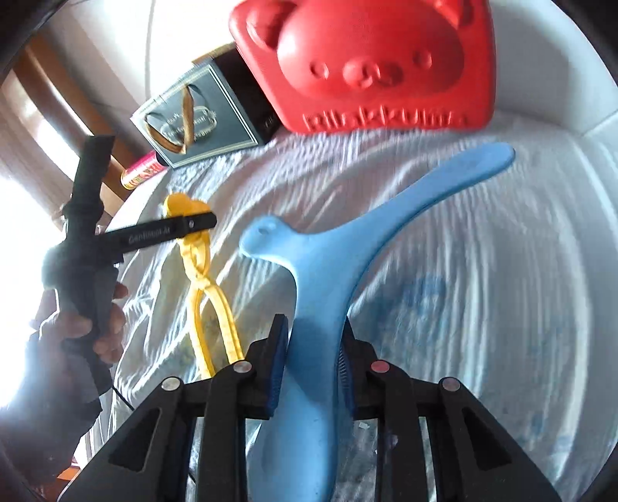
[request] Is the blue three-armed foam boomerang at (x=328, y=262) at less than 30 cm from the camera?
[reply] Yes.
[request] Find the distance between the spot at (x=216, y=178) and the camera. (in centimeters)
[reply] 31.9 cm.
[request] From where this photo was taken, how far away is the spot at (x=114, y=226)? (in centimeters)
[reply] 44.2 cm.
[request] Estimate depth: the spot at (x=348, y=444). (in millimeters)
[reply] 115 mm.
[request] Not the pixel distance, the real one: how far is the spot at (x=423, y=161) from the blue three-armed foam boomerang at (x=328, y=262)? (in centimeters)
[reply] 15.7 cm.
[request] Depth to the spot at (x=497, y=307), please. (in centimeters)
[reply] 12.1 cm.
